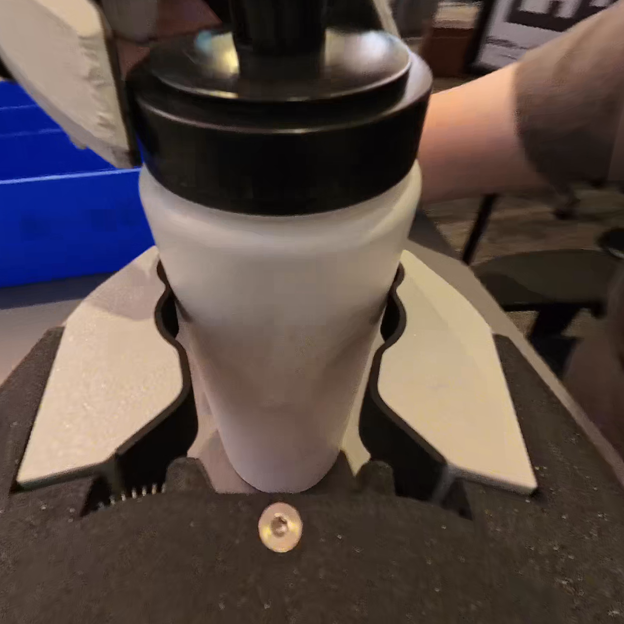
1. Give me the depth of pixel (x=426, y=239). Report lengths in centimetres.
36.5 cm
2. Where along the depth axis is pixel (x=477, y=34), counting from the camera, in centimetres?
61.4 cm
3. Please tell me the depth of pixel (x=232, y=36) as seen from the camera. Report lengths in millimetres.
67 mm
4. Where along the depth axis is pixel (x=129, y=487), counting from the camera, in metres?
0.066 m
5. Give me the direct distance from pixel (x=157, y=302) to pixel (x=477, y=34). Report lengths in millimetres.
789 mm
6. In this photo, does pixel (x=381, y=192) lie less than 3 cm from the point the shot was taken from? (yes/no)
no
